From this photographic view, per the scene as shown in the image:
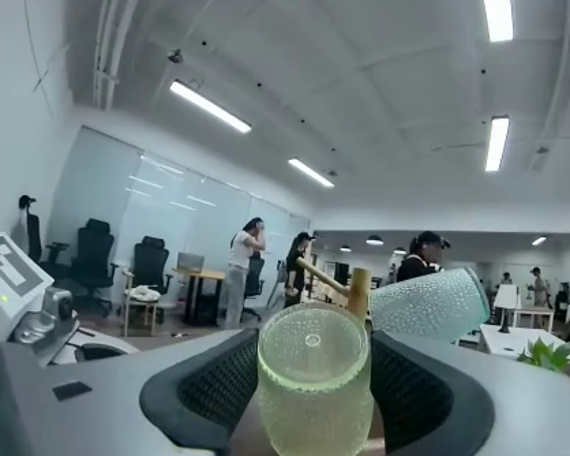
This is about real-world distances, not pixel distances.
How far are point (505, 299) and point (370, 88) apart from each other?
303.9 cm

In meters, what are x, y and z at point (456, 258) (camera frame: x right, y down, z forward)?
(4.328, 0.799, 4.160)

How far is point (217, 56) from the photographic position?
2.52 metres

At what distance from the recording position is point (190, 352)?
0.232ft

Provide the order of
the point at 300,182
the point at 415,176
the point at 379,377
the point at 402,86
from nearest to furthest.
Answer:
the point at 379,377, the point at 402,86, the point at 415,176, the point at 300,182

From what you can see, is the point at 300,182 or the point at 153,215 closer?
the point at 153,215

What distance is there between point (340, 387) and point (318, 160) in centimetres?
503.8

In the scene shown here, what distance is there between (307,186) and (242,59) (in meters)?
3.44

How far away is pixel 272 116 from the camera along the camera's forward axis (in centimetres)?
356.9

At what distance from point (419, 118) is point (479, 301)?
147.11 inches

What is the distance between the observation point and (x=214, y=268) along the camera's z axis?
3841 millimetres

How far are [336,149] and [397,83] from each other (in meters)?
2.06

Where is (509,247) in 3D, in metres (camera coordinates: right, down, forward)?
(5.228, 0.474, 3.171)

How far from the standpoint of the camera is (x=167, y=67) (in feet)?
9.09

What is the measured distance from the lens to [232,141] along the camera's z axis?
13.566 ft

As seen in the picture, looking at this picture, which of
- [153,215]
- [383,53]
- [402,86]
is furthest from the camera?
[153,215]

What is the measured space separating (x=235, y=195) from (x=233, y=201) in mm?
119

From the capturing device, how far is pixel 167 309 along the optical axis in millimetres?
3173

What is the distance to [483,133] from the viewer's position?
229.0cm

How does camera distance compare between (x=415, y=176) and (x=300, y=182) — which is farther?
(x=300, y=182)

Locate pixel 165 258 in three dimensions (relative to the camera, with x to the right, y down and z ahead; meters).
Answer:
(-1.756, 0.440, 2.884)

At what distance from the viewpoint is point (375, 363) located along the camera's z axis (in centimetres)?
7.8

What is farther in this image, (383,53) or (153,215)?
(153,215)
